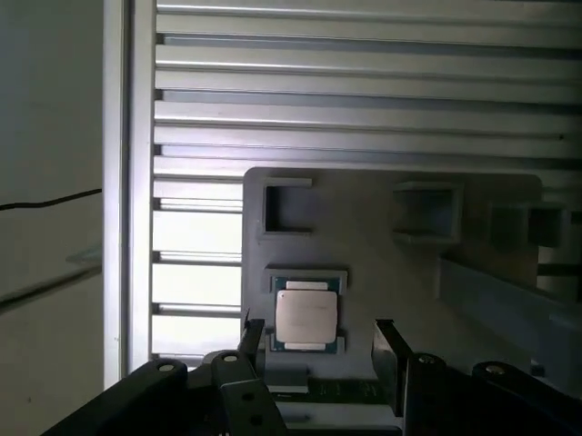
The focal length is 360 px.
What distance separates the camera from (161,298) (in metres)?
0.270

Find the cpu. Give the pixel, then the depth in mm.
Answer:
[306, 317], 248 mm

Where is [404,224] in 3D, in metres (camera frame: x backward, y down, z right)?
(-0.259, 0.002, 0.081)

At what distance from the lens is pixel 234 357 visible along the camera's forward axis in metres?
0.117

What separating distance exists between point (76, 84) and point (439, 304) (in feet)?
4.006

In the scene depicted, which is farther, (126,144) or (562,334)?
(126,144)

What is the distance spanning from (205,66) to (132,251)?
5.75 inches

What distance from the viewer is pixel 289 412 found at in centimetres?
26.8

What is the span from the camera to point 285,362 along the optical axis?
26.5 centimetres

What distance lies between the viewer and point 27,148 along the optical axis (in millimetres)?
1090

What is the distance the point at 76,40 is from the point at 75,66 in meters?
0.078

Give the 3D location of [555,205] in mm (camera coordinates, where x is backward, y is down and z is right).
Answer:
(-221, -10, 164)

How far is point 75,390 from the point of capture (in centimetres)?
115.1

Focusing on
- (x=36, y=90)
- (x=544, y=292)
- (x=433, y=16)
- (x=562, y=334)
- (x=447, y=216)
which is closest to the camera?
(x=562, y=334)

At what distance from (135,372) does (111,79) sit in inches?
9.16

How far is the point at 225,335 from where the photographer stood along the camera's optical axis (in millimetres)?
272

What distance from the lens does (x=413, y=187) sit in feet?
0.730

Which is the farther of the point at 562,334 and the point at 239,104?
the point at 239,104
